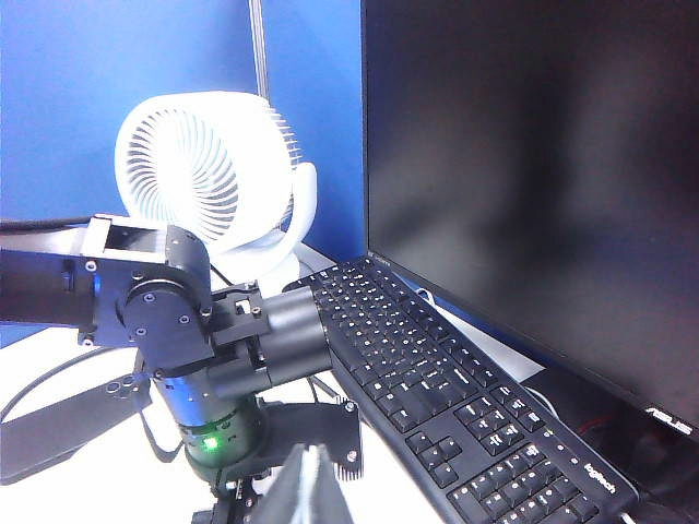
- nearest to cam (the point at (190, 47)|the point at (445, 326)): the point at (445, 326)
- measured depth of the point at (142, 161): 60 cm
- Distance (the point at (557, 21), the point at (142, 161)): 49 cm
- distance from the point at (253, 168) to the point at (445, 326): 29 cm
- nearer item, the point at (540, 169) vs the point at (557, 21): the point at (557, 21)
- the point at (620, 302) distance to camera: 34 cm
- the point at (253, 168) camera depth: 57 cm
